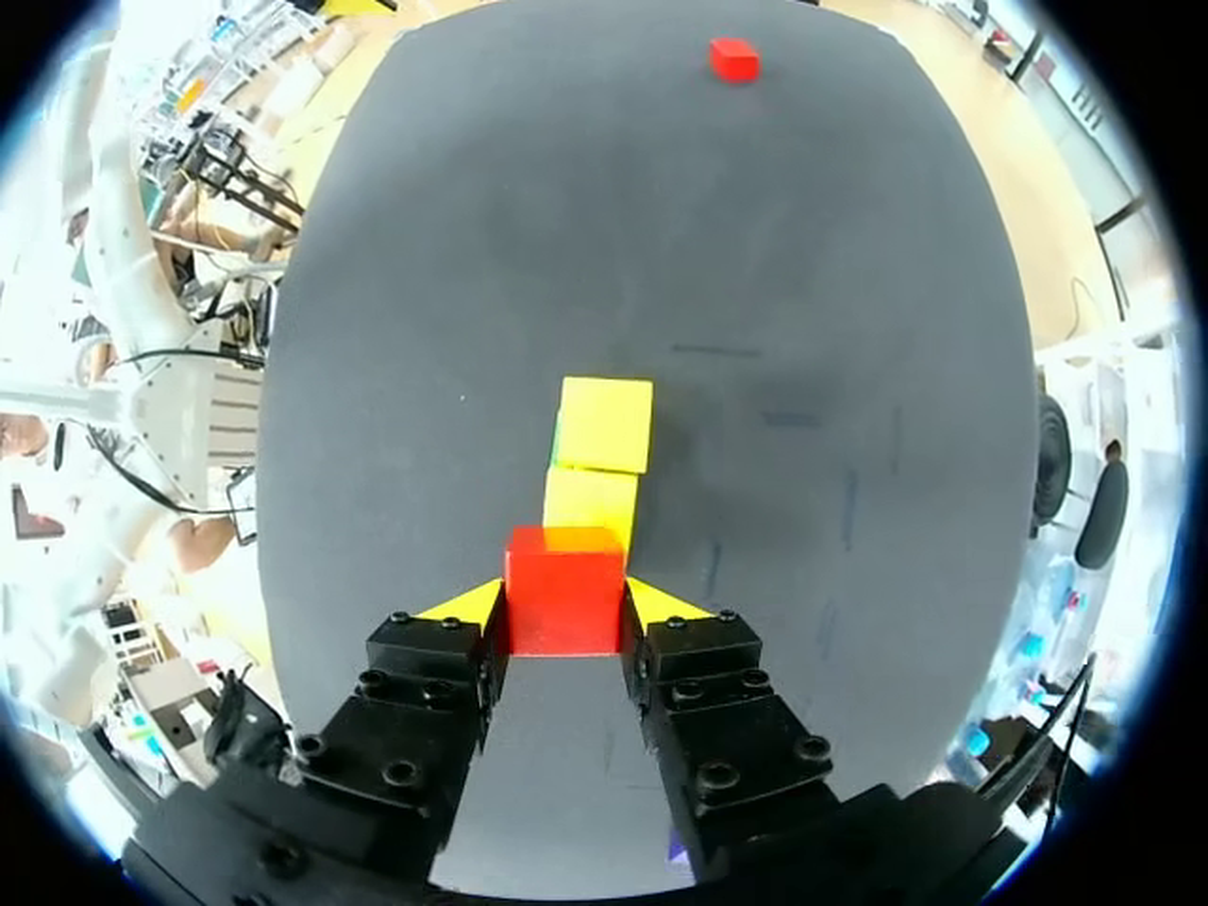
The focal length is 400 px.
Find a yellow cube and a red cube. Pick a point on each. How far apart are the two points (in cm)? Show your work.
Yellow cube: pixel (606, 414), depth ≈ 13.3 cm
Red cube: pixel (563, 574), depth ≈ 9.3 cm
Offset in the image plane ≈ 4.3 cm
Depth offset = 13.3 − 9.3 = 4.0 cm
Straight-line distance = √(offset in the image plane² + depth offset²) = √(4.3² + 4.0²) = 5.9 cm
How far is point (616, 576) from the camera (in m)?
0.094
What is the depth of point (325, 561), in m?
0.261
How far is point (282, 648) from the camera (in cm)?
27.5
